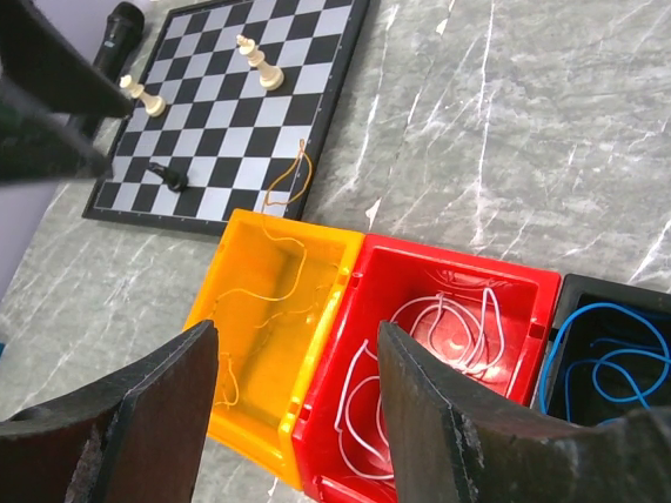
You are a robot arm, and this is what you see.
Question: Side offset from my fingertips to the yellow plastic bin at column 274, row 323? Give it in cm. Answer in JSON. Use signs: + is right.
Answer: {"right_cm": -3.0}

Question: Please estimate how far the yellow plastic bin lies ahead of the gripper tips along its pointing axis. Give it in cm. Answer in JSON.
Answer: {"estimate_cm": 14.9}

